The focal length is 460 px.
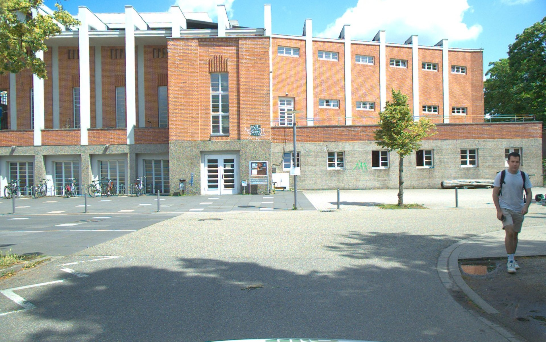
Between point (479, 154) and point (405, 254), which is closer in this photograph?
point (405, 254)

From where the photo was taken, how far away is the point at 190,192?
27368mm

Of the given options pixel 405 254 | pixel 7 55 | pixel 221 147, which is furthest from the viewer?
pixel 221 147

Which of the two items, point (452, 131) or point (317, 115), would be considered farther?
point (317, 115)

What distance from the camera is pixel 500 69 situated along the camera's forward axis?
165 ft

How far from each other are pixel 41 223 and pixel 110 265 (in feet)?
29.3

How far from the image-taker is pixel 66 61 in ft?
105

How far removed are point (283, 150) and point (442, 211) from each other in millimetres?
14627

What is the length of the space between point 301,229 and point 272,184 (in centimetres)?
1612

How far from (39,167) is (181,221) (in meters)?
19.7

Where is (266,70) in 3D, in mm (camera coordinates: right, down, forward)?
(-653, -5542, 27477)

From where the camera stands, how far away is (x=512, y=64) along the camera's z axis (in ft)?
152

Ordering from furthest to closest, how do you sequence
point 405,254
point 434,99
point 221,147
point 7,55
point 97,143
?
point 434,99, point 97,143, point 221,147, point 405,254, point 7,55

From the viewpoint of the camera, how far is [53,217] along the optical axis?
57.2 feet

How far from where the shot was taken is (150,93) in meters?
32.0

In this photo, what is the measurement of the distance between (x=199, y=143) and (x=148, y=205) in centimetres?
686

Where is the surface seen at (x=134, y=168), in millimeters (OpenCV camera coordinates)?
(-9188, -9, 29480)

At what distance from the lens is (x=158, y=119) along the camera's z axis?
105 feet

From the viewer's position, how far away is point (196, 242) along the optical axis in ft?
30.8

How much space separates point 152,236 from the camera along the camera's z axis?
10.5 m

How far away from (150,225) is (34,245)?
4.02 metres

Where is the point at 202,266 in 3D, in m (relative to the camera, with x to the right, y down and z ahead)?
(-1.16, 1.44, 7.10)

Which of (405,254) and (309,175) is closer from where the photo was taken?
(405,254)
